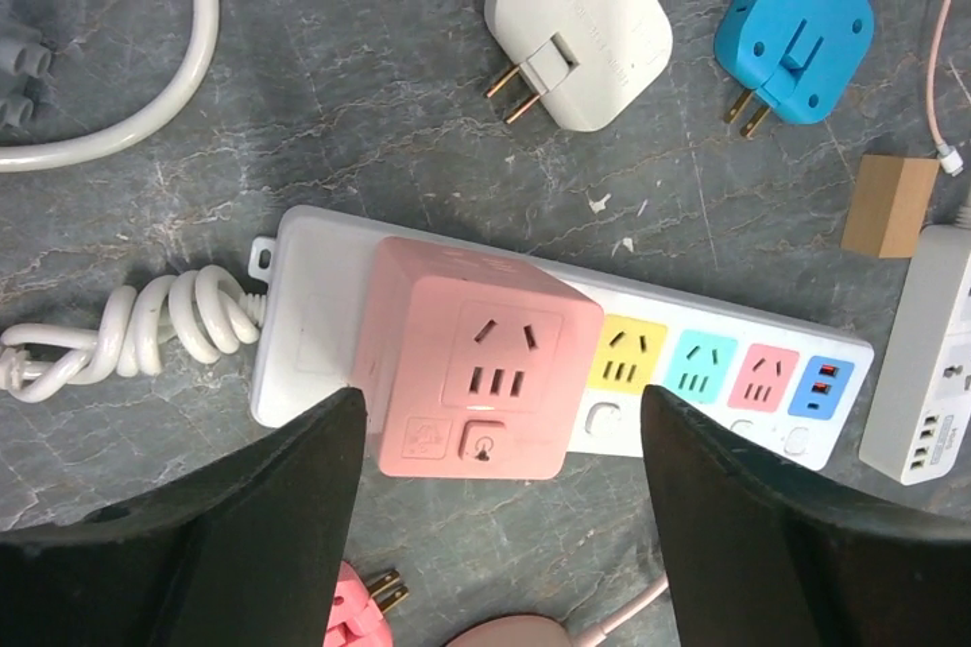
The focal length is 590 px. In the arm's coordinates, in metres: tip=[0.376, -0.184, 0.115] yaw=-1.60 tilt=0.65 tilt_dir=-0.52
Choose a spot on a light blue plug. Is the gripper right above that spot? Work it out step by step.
Light blue plug: pixel (797, 54)
Going straight down, the gripper lands at: (481, 374)
Error right in the image ≈ 0.165 m
Error up in the image ≈ 0.097 m
Image right, in the arm's axes = (cos(yaw), sin(yaw)) = (cos(-1.60), sin(-1.60)) = (-0.029, -1.000)
Image up, in the arm's axes = (-sin(yaw), cos(yaw)) = (1.000, -0.029)
Move = error right × image right + error up × image up = 0.165 × (-0.029, -1.000) + 0.097 × (1.000, -0.029) = (0.092, -0.168) m
Goal = tip + move = (0.376, -0.184) + (0.092, -0.168) = (0.468, -0.352) m
Length of the move = √(0.092² + (-0.168)²) = 0.192 m
Lined up (within 0.02 m)? 0.192 ≥ 0.02, so no
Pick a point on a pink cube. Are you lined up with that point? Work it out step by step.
Pink cube: pixel (487, 378)
Going straight down, the gripper lands at: (481, 374)
Error right in the image ≈ 0.002 m
Error up in the image ≈ -0.001 m
Image right, in the arm's axes = (cos(yaw), sin(yaw)) = (cos(-1.60), sin(-1.60)) = (-0.029, -1.000)
Image up, in the arm's axes = (-sin(yaw), cos(yaw)) = (1.000, -0.029)
Move = error right × image right + error up × image up = 0.002 × (-0.029, -1.000) + (-0.001) × (1.000, -0.029) = (-0.001, -0.002) m
Goal = tip + move = (0.376, -0.184) + (-0.001, -0.002) = (0.375, -0.186) m
Length of the move = √((-0.001)² + (-0.002)²) = 0.002 m
Lined up (within 0.02 m)? 0.002 < 0.02, so yes
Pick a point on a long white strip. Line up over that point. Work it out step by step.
Long white strip: pixel (318, 310)
Going straight down, the gripper lands at: (481, 374)
Error right in the image ≈ -0.040 m
Error up in the image ≈ 0.007 m
Image right, in the arm's axes = (cos(yaw), sin(yaw)) = (cos(-1.60), sin(-1.60)) = (-0.029, -1.000)
Image up, in the arm's axes = (-sin(yaw), cos(yaw)) = (1.000, -0.029)
Move = error right × image right + error up × image up = -0.040 × (-0.029, -1.000) + 0.007 × (1.000, -0.029) = (0.008, 0.040) m
Goal = tip + move = (0.376, -0.184) + (0.008, 0.040) = (0.384, -0.144) m
Length of the move = √(0.008² + 0.040²) = 0.041 m
Already lined up (within 0.02 m)? 0.041 ≥ 0.02, so no
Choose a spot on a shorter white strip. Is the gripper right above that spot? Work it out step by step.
Shorter white strip: pixel (946, 351)
Going straight down, the gripper lands at: (481, 374)
Error right in the image ≈ 0.297 m
Error up in the image ≈ -0.054 m (as if seen from straight overhead; perspective puts the point's pixel above the landing spot)
Image right, in the arm's axes = (cos(yaw), sin(yaw)) = (cos(-1.60), sin(-1.60)) = (-0.029, -1.000)
Image up, in the arm's axes = (-sin(yaw), cos(yaw)) = (1.000, -0.029)
Move = error right × image right + error up × image up = 0.297 × (-0.029, -1.000) + (-0.054) × (1.000, -0.029) = (-0.063, -0.295) m
Goal = tip + move = (0.376, -0.184) + (-0.063, -0.295) = (0.313, -0.479) m
Length of the move = √((-0.063)² + (-0.295)²) = 0.302 m
Lined up (within 0.02 m)? 0.302 ≥ 0.02, so no
